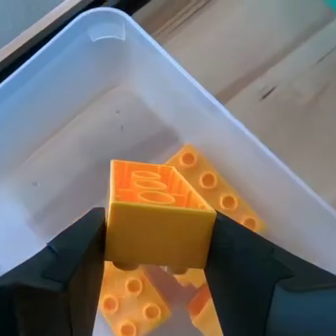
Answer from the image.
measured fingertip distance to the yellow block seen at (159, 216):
0.8 inches
